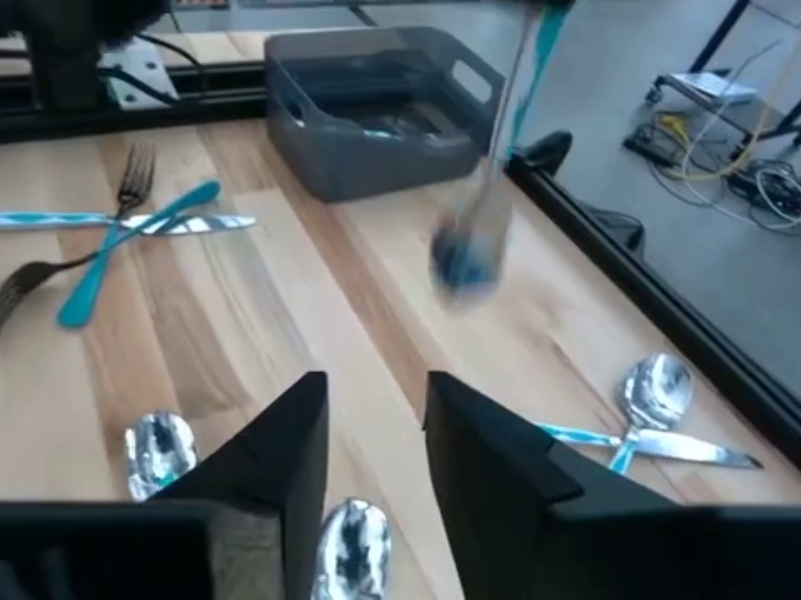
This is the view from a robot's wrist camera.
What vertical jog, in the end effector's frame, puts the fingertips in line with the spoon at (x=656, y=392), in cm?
down: 12 cm
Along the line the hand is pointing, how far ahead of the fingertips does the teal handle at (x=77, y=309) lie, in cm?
22 cm
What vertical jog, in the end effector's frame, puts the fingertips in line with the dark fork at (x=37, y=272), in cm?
down: 5 cm
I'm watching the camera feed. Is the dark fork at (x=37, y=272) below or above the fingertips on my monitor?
above
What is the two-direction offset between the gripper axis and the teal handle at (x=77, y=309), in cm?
left: 17 cm and down: 7 cm
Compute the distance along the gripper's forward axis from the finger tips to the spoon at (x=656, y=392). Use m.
0.21 m
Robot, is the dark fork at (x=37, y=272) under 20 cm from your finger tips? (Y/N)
N
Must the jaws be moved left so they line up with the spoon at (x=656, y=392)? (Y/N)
N
